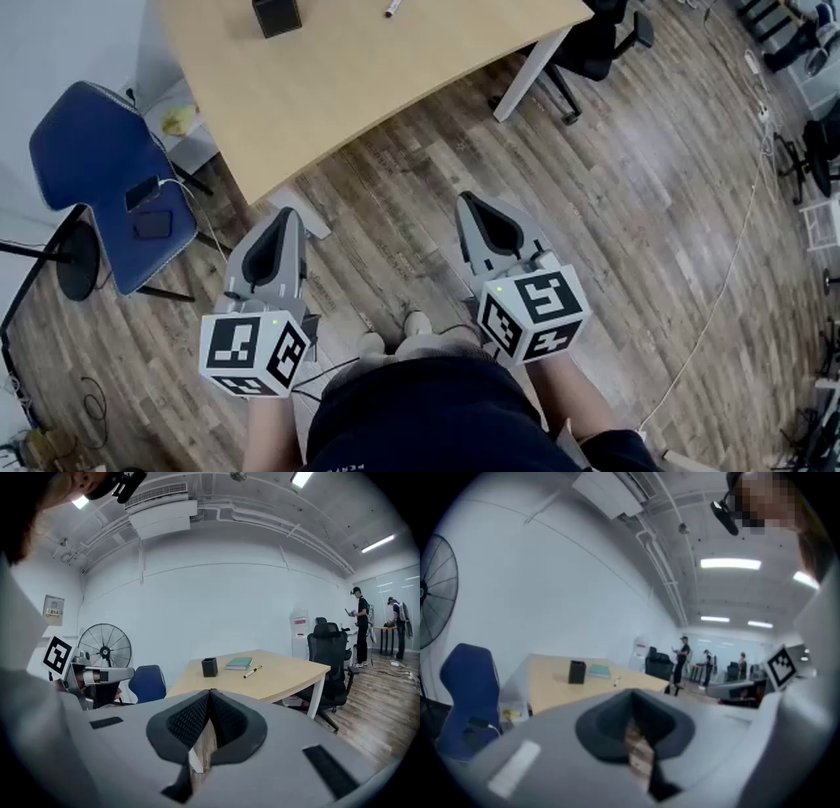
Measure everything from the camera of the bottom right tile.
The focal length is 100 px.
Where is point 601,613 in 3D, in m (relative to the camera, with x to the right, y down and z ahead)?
(-0.403, -0.382, 1.347)

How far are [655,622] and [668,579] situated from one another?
1187 mm

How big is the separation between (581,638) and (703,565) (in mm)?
2536

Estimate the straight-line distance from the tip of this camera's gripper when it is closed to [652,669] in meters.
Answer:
1.584

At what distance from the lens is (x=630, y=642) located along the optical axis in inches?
76.26

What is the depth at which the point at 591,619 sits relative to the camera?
1.229 metres

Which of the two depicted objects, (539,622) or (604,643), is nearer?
(539,622)

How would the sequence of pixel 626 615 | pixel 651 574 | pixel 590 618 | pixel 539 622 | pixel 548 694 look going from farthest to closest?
pixel 651 574, pixel 626 615, pixel 590 618, pixel 539 622, pixel 548 694

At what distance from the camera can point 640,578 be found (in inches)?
77.39

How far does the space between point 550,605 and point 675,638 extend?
518.1cm

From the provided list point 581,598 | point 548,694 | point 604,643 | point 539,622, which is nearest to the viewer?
point 548,694

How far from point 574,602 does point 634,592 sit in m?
1.245

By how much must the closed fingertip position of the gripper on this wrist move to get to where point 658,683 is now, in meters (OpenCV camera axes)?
(0.243, 0.328, 0.699)

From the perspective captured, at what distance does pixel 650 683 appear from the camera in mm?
776

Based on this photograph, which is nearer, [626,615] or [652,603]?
[626,615]

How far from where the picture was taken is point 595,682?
0.580m

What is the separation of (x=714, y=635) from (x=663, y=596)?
3.692 m

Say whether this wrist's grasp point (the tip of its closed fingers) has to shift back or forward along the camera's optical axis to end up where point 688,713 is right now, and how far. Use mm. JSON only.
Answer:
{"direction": "back", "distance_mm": 60}

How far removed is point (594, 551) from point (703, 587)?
392.8 cm

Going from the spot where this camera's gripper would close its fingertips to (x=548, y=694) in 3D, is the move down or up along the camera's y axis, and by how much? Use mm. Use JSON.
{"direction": "down", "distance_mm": 180}

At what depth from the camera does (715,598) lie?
328.5 centimetres

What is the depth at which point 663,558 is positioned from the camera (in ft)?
4.878

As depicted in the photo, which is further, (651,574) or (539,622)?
(651,574)

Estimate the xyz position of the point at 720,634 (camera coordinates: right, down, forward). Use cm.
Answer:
(470.7, -30.9, 414.7)

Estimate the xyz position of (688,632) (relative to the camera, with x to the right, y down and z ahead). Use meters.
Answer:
(3.255, -0.439, 5.069)

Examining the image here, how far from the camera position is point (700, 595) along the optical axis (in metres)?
3.560

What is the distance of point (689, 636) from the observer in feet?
16.353
